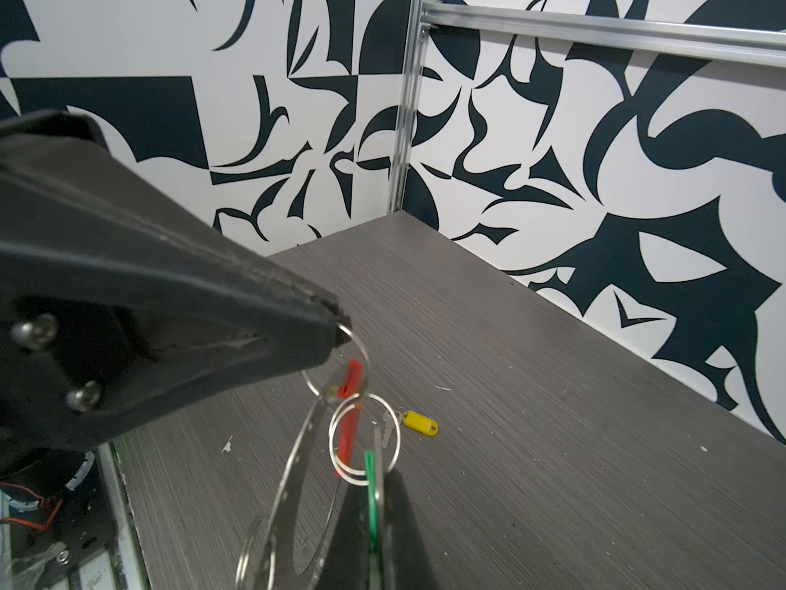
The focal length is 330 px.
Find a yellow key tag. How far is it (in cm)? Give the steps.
Location: (414, 421)
Opposite edges: (403, 416), (437, 430)
Span in the image = √((437 − 403)² + (430 − 416)²) = 37 px
Actual span ≈ 4.7 cm
Depth = focal length × actual span ÷ span in the image = 330 × 4.7 ÷ 37 = 41.9 cm
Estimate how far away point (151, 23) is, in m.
0.46
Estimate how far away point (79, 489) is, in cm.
33.6
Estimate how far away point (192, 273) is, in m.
0.07
